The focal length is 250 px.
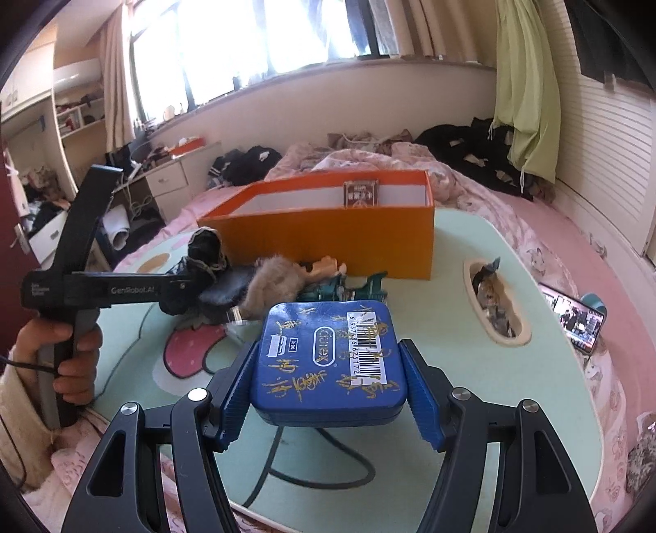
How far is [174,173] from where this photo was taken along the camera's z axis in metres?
1.310

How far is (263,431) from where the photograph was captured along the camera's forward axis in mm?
134

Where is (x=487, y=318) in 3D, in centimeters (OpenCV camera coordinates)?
(13.3, 3.1, 17.0)

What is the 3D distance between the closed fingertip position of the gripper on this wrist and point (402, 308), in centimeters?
9.7

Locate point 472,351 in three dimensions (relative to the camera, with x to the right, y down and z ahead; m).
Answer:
(0.107, 0.050, 0.152)

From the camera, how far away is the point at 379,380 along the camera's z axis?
0.090 m

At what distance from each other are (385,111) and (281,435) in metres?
1.381

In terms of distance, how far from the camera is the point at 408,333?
0.178 m

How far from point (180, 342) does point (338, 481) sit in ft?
0.589

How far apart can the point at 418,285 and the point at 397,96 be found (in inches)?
49.12

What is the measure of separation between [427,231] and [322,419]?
0.171 meters

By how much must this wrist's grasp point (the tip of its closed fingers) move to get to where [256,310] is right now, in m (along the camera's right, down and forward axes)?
(-0.052, -0.013, 0.060)

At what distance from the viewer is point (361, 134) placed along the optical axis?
117.0 cm

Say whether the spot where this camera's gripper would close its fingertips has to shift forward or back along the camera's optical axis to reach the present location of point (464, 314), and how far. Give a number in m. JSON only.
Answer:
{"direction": "forward", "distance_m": 0.050}

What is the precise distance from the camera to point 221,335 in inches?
8.10

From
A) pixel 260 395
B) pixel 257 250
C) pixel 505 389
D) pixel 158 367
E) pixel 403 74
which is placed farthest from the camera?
pixel 403 74

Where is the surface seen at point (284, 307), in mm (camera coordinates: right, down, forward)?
(-19, 13, 123)

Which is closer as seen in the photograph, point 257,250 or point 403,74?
point 257,250

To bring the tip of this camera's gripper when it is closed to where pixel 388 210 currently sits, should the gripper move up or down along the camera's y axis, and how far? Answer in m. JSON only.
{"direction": "up", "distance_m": 0.095}

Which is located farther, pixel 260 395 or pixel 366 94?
pixel 366 94

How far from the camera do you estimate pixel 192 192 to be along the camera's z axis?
139.2 cm

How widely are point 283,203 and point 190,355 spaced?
0.809 feet

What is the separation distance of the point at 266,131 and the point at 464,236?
1.409 metres

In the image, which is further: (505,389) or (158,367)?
(158,367)

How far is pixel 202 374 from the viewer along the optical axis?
0.565ft

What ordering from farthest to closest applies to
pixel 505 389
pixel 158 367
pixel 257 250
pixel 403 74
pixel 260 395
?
pixel 403 74 → pixel 257 250 → pixel 158 367 → pixel 505 389 → pixel 260 395

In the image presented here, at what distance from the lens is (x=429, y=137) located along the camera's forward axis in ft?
3.382
